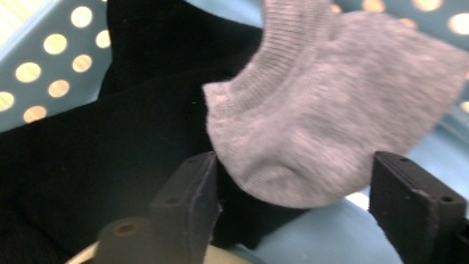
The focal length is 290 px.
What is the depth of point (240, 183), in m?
0.106
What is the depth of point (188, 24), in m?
0.127
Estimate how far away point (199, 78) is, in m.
0.130
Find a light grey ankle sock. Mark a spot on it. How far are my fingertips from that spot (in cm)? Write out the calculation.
Where the fingertips would meet: pixel (291, 171), depth ≈ 11.2 cm
Light grey ankle sock: pixel (333, 109), depth ≈ 9.7 cm
Forward = object depth - fingertip depth = 9.7 - 11.2 = -1.5 cm
Right of the fingertips ≈ 1.3 cm
Down from the fingertips ≈ -2.2 cm
Straight-line distance = sqrt(forward^2 + right^2 + down^2) = sqrt((-1.5)^2 + 1.3^2 + (-2.2)^2) = 3.0 cm
